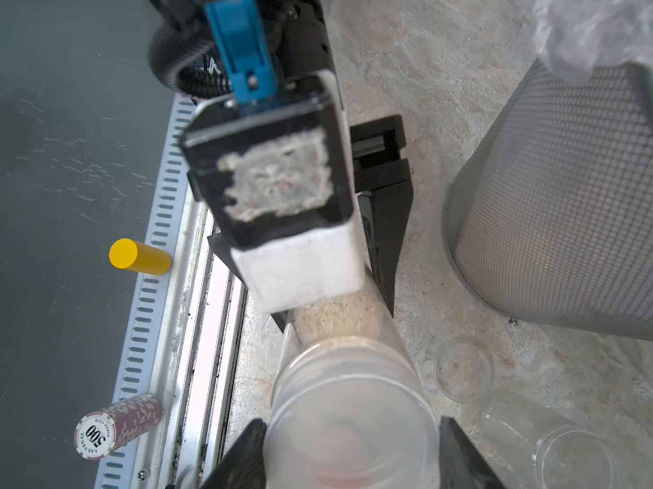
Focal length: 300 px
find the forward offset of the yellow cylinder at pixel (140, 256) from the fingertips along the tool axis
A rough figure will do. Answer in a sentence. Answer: Along the gripper's pointing direction, the yellow cylinder at pixel (140, 256) lies ahead of the fingertips by 23cm.
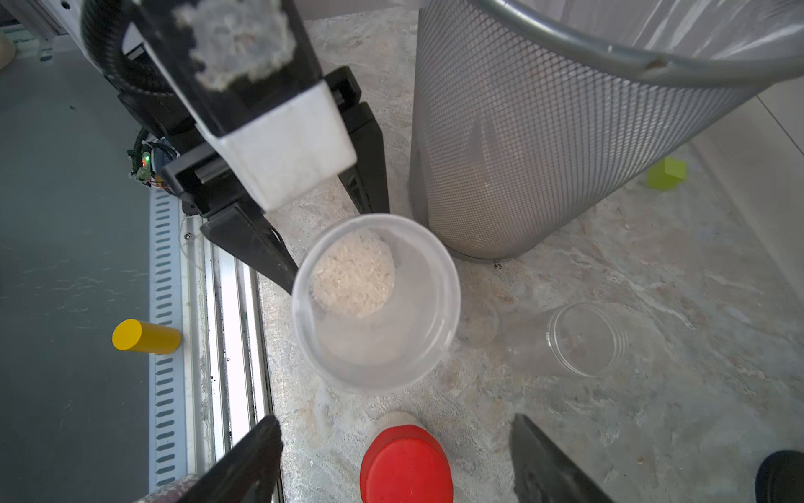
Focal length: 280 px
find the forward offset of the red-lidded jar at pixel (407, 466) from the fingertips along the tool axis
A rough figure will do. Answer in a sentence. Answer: Along the gripper's pointing direction, the red-lidded jar at pixel (407, 466) lies ahead of the fingertips by 6cm.
